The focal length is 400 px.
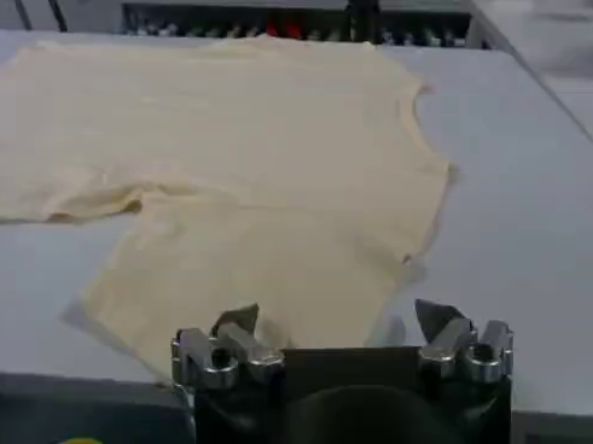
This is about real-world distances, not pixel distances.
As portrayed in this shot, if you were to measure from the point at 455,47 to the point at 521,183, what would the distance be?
114.0 cm

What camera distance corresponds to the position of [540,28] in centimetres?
74.3

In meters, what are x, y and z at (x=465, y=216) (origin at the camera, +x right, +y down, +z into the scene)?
(0.133, -0.004, 0.304)

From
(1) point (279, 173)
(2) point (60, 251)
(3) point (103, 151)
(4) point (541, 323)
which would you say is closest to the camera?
(4) point (541, 323)

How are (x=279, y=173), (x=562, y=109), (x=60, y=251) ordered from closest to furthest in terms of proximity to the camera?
(x=60, y=251), (x=279, y=173), (x=562, y=109)

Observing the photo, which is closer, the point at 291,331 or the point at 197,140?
the point at 291,331

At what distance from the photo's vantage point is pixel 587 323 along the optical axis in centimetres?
22.2

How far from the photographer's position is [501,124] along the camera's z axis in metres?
0.423

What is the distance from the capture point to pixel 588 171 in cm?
34.9

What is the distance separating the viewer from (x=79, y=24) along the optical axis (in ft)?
4.919

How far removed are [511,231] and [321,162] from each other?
171 mm

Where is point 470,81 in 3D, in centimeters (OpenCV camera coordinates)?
(23.4, -18.9, 52.2)

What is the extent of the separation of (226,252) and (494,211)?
0.210m

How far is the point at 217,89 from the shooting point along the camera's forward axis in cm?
50.5

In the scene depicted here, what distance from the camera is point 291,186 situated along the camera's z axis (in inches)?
13.38

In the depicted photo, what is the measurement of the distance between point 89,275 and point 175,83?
0.330m

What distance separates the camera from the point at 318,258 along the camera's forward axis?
0.892 ft

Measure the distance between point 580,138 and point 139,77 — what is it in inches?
20.95

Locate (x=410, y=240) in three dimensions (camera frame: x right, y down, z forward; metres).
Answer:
(0.083, 0.014, 0.285)

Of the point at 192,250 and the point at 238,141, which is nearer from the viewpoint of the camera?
the point at 192,250

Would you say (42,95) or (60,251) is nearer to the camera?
(60,251)

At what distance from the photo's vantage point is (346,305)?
0.792 ft

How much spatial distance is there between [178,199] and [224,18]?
1451mm
